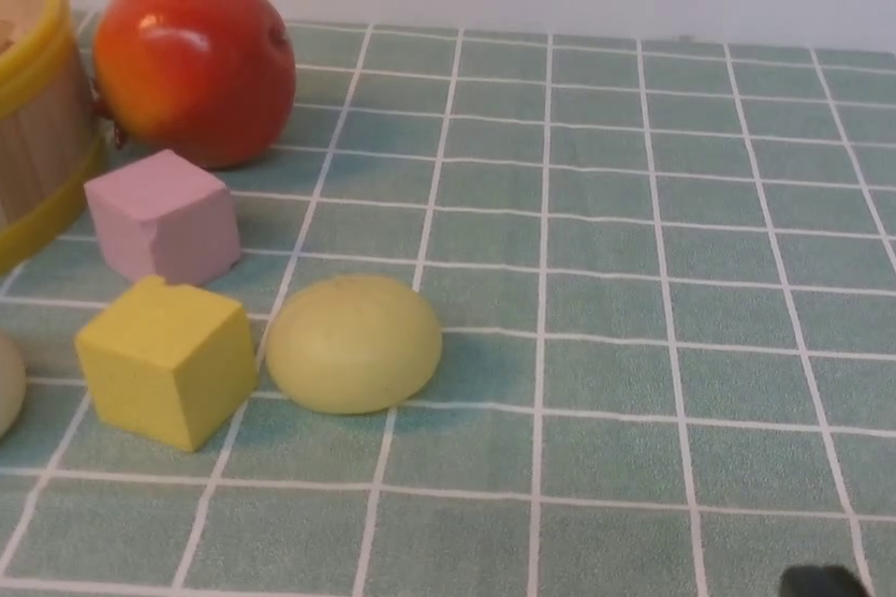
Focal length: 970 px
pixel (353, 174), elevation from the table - 0.0 centimetres
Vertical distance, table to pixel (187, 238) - 2.4 centimetres
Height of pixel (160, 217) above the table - 3.6 centimetres
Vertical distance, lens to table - 22.3 centimetres
